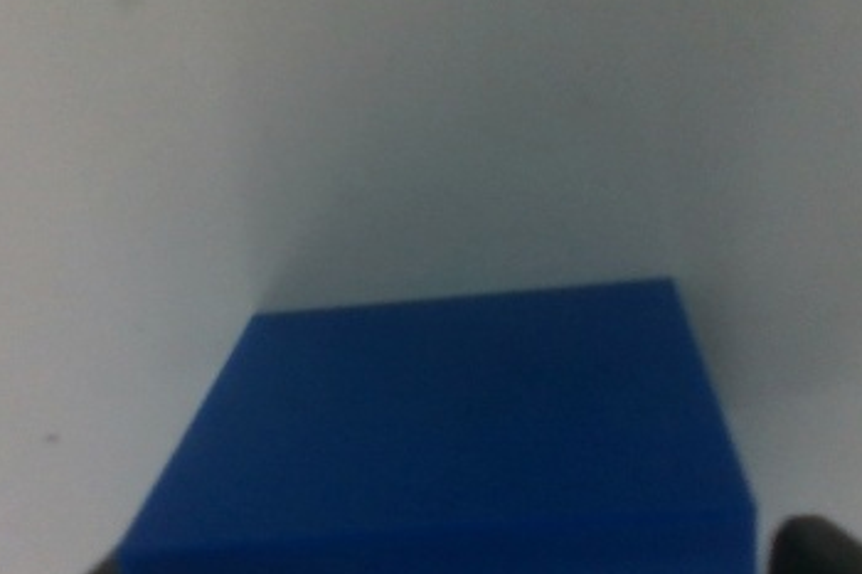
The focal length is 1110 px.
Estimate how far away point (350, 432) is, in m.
0.110
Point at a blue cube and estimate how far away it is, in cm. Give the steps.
Location: (439, 543)
Endpoints: (123, 542), (751, 527)
Apparent span = √((751 - 123)² + (542 - 527)²) = 628 px
Real span ≈ 5.2 cm
Distance from the camera = focal length · real span / apparent span = 1110 · 5.2 / 628 = 9.2 cm
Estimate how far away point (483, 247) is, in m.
0.133
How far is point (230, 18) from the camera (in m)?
0.126
